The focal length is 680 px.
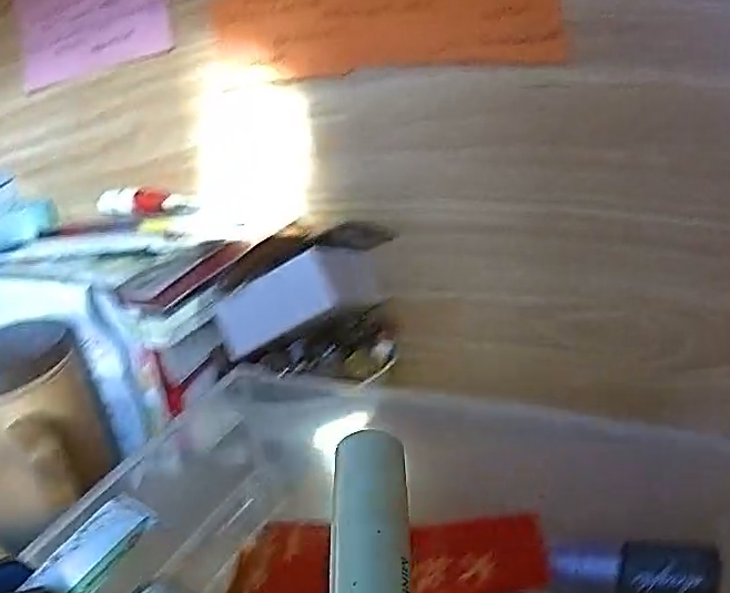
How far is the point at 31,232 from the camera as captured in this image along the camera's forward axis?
0.475 metres

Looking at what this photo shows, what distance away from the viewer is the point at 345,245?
39.1cm

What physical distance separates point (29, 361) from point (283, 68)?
0.222m

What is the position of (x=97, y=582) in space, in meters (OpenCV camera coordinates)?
(-0.069, 0.070, 0.154)

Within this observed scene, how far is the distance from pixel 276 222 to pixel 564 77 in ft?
0.653

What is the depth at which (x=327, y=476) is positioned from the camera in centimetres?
33.5

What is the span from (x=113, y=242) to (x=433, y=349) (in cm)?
20.2

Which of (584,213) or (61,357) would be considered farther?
(584,213)

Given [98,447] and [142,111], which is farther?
[142,111]

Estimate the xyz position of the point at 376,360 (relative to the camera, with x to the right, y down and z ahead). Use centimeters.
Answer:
(0.6, 3.5, 37.4)

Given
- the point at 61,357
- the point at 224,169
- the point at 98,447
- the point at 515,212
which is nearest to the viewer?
the point at 61,357

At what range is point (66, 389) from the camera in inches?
12.62

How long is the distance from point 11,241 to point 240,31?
0.216m

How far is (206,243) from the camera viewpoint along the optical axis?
0.386 meters

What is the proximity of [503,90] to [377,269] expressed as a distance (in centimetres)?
13.5

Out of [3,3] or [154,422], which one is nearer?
[154,422]

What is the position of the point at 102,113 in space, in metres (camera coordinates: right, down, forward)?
(-0.184, -0.141, 0.461)

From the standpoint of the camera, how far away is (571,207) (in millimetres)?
362

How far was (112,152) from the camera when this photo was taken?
47.1 centimetres

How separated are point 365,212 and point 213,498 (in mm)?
192

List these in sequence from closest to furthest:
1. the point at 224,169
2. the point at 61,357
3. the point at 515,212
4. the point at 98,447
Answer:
the point at 61,357 < the point at 98,447 < the point at 515,212 < the point at 224,169

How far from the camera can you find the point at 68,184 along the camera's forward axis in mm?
497

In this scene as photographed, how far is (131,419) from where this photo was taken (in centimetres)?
38.0
